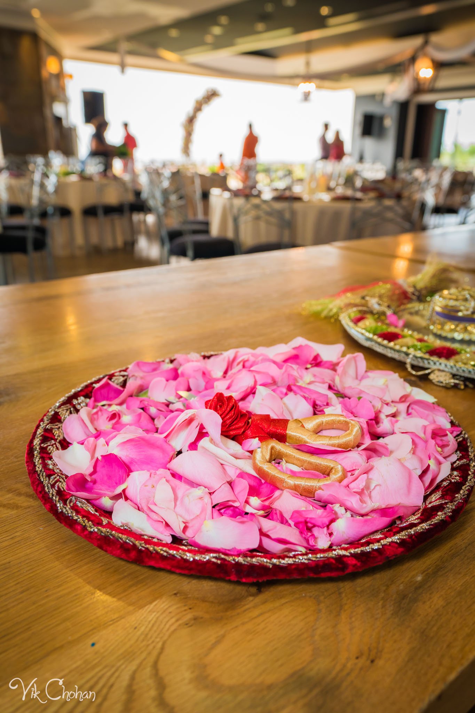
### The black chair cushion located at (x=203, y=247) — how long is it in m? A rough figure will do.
About 0.4 meters

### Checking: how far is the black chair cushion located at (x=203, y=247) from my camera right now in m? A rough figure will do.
About 4.5 meters

